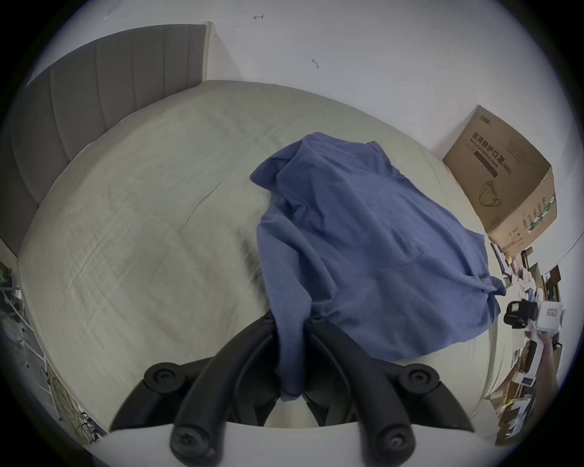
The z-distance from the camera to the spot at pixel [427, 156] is 23.4 inches.
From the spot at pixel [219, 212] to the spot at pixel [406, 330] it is 9.7 inches.
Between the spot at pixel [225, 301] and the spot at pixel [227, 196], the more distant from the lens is the spot at pixel [227, 196].
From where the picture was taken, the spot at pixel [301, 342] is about 3.2 inches away.
